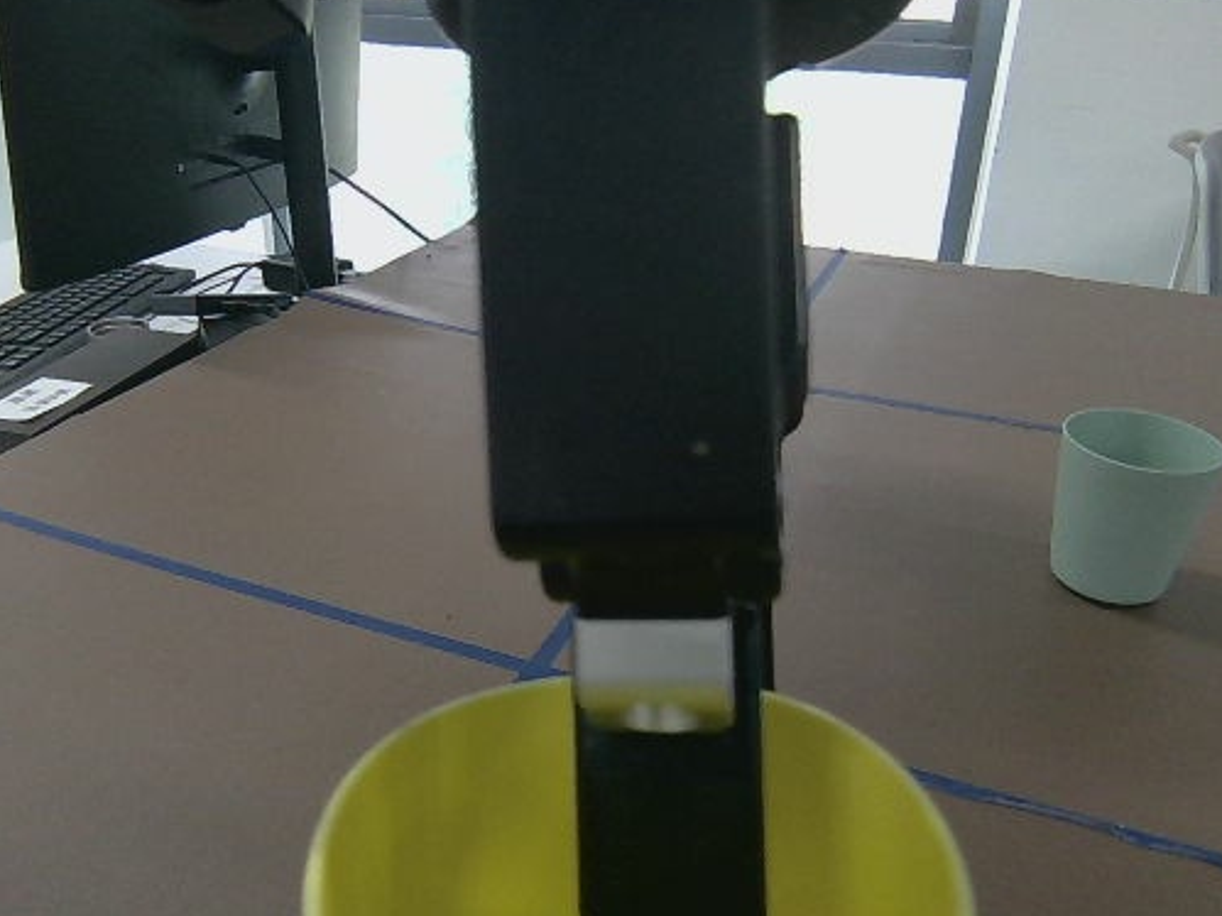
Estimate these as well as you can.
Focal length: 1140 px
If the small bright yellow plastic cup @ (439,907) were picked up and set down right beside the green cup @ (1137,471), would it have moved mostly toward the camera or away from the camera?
away from the camera
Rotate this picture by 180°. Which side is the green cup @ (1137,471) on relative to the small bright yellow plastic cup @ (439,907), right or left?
left
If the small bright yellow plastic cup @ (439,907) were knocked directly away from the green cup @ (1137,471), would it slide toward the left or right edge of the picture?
left
